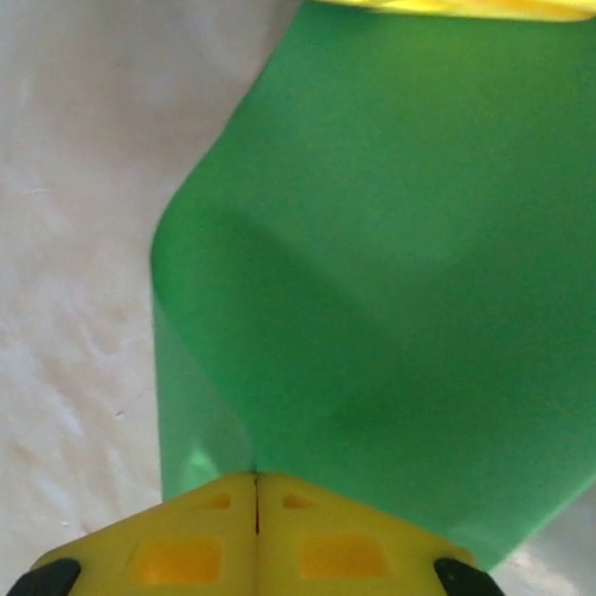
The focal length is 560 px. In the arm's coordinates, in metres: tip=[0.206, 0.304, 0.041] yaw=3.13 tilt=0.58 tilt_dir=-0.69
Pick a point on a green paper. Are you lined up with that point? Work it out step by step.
Green paper: pixel (436, 259)
Going straight down, the gripper lands at: (317, 443)
Offset right in the picture ≈ 0.024 m
Offset up in the picture ≈ 0.040 m
Picture right, in the arm's axes = (cos(yaw), sin(yaw)) = (cos(3.13), sin(3.13)) = (-1.000, 0.012)
Picture up, in the arm's axes = (-sin(yaw), cos(yaw)) = (-0.012, -1.000)
Move = offset right * picture right + offset up * picture up = 0.024 * (-1.000, 0.012) + 0.040 * (-0.012, -1.000) = (-0.024, -0.040) m
Goal = tip + move = (0.206, 0.304) + (-0.024, -0.040) = (0.182, 0.264) m
Length of the move = sqrt((-0.024)^2 + (-0.040)^2) = 0.047 m
Lined up (within 0.02 m)? 0.047 >= 0.02, so no
